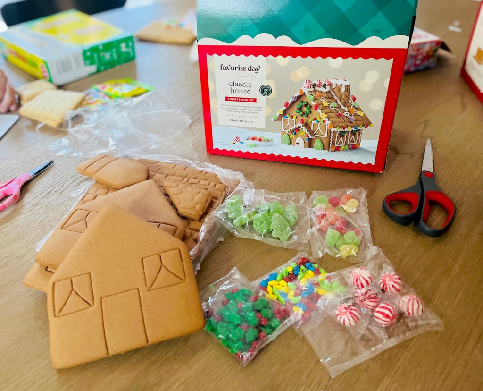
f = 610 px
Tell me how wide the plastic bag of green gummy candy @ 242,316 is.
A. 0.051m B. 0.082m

B

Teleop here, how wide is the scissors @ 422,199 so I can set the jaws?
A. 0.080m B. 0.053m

A

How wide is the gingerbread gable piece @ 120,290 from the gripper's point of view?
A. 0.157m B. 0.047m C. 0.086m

A

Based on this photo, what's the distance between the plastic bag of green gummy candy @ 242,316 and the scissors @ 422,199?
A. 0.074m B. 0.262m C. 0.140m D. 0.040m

B

